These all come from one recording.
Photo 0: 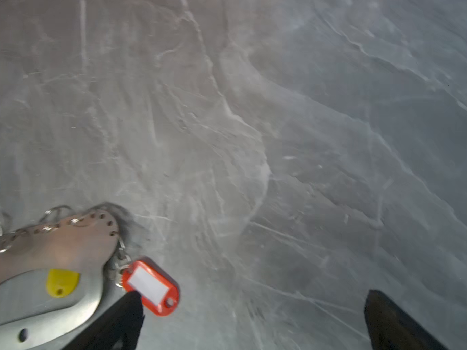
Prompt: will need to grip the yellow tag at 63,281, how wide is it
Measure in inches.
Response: 1.0 inches

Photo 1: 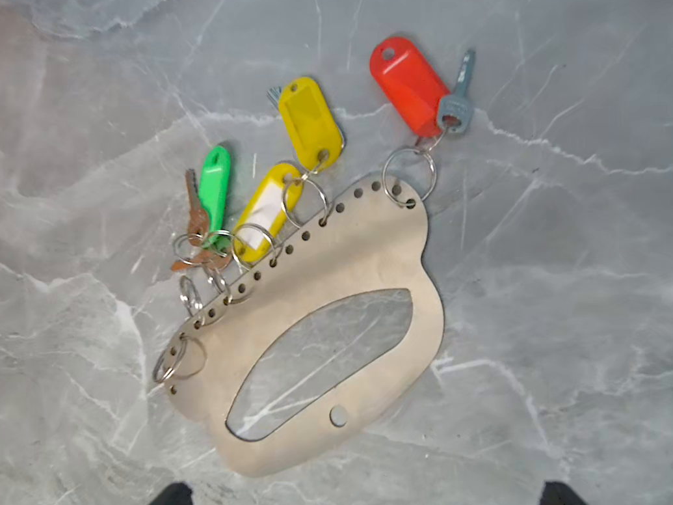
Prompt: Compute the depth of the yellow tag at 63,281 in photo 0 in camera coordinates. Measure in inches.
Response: 7.1 inches

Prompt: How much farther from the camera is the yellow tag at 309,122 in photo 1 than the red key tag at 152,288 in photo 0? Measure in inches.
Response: 1.3 inches

